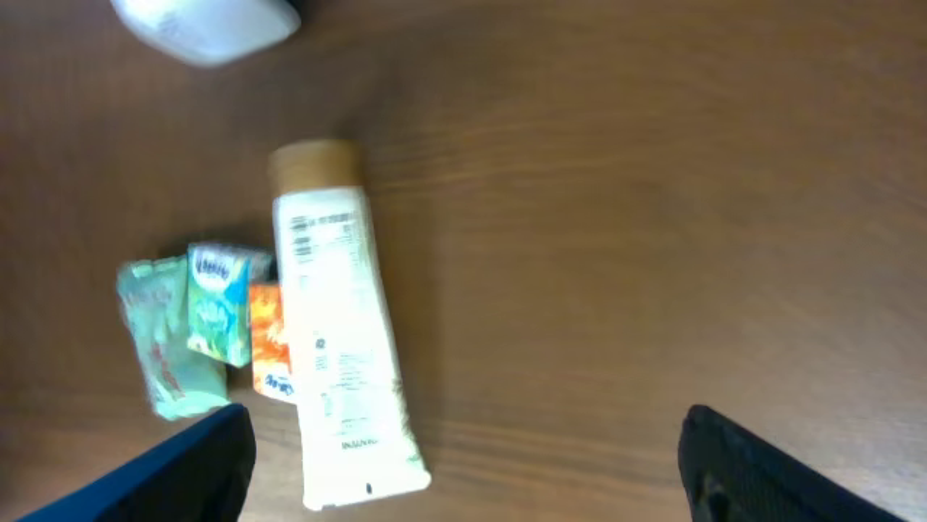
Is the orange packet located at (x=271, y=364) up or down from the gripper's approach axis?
down
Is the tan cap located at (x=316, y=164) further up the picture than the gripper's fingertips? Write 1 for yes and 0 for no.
1
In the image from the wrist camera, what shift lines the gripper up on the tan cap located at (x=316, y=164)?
0.078 meters left, 0.012 meters up
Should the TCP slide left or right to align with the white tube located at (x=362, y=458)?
left
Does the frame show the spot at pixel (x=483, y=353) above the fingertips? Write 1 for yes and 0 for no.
1
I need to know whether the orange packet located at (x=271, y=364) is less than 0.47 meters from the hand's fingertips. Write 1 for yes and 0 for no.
1
